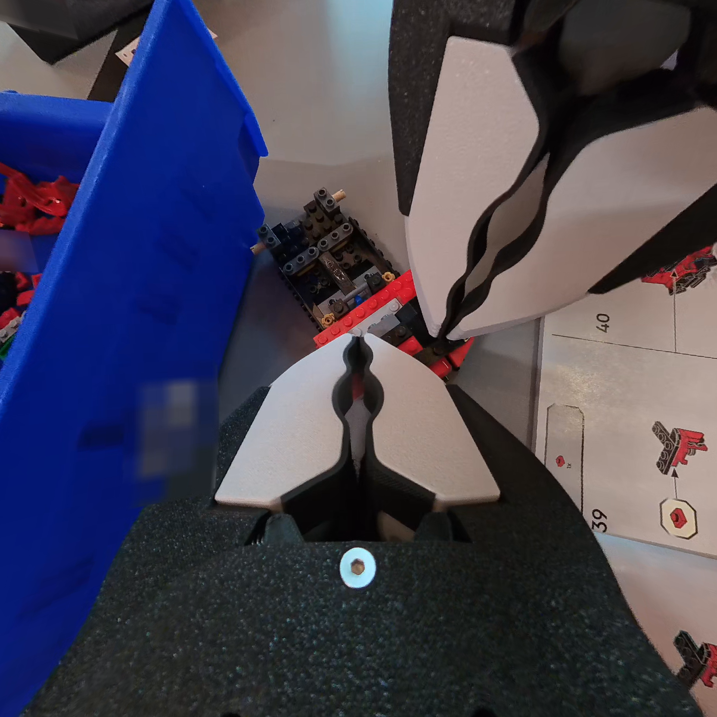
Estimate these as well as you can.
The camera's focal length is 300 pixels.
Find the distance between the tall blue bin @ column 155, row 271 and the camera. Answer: Close to 10 centimetres.
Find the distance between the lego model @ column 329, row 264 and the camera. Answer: Close to 17 centimetres.
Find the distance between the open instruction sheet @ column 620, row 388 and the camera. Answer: Close to 15 centimetres.
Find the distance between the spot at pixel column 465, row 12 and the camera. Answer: Close to 6 centimetres.
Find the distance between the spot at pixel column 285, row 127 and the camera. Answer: Close to 21 centimetres.
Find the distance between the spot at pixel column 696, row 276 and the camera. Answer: Close to 16 centimetres.
